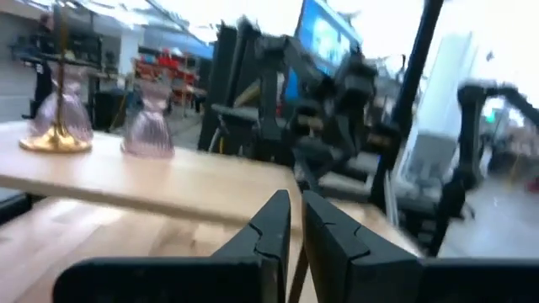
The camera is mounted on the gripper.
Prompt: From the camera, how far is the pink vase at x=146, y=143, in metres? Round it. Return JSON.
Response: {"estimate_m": 0.36}

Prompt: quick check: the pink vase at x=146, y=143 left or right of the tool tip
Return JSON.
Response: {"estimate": "left"}

